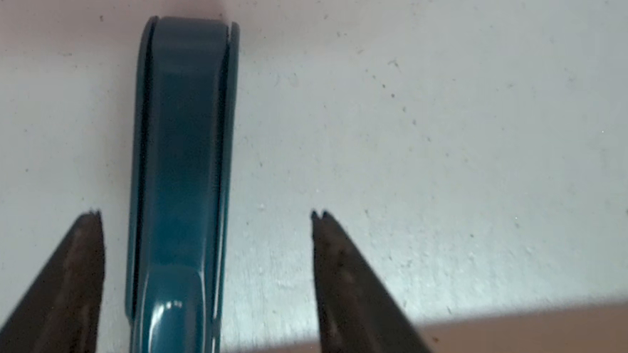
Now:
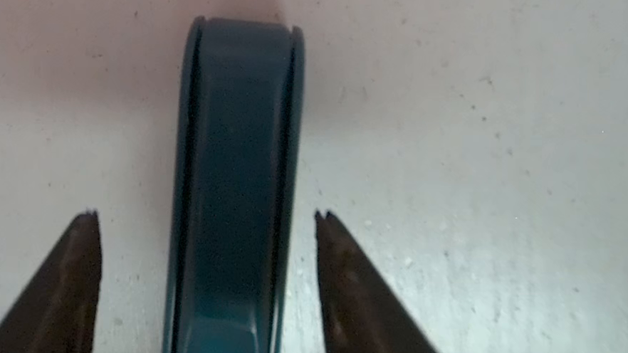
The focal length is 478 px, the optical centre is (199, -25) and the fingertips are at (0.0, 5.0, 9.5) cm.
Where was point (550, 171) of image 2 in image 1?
[447, 137]
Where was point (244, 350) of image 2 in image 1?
[193, 288]
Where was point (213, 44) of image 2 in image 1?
[165, 40]
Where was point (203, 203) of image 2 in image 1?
[157, 169]
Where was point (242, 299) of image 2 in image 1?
[191, 247]
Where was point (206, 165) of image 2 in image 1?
[159, 138]
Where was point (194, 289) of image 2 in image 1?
[151, 240]
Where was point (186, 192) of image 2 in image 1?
[143, 162]
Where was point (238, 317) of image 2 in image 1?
[187, 261]
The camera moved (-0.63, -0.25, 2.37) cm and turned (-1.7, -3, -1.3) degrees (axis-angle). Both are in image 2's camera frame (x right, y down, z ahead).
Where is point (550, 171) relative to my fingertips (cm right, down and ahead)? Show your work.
Same point in image 1: (447, 137)
Lens distortion: small
With the camera's turn undone = (447, 137) rotated by (1.7, 3, 1.3) degrees = (473, 132)
Disparity in x = 473 - 550 = -77 px
Pixels from centre = 473 - 199 = 274 px
Depth = (focal length * move right - pixels from centre * move ahead) / disparity = (478 * (-0.63) - 274 * 2.37) / (-77) = (-301.14 - 649.38) / (-77) = -950.52 / (-77) = 12.3 cm
Right of the camera ≈ 9.0 cm
Down from the camera ≈ 4.7 cm
Offset = (right, down, depth) - fingertips = (9.0, 4.7, 12.3) - (0.0, 5.0, 9.5) = (9.0, -0.3, 2.8) cm
Between the fingers? no
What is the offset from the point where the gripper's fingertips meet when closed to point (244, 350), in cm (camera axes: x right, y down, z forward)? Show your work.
Same point in image 1: (193, 288)
Lens distortion: small
With the camera's turn undone = (193, 288) rotated by (1.7, 3, 1.3) degrees = (211, 268)
Disparity in y = 268 - 350 = -82 px
Pixels from centre = 268 - (-25) = 293 px
Depth = (focal length * move down - pixels from centre * move ahead) / disparity = (478 * (-0.25) - 293 * 2.37) / (-82) = (-119.5 - 694.41) / (-82) = -813.91 / (-82) = 9.9 cm
Right of the camera ≈ 0.9 cm
Down from the camera ≈ 7.3 cm
Offset = (right, down, depth) - fingertips = (0.9, 7.3, 9.9) - (0.0, 5.0, 9.5) = (0.9, 2.3, 0.4) cm
Between the fingers? no
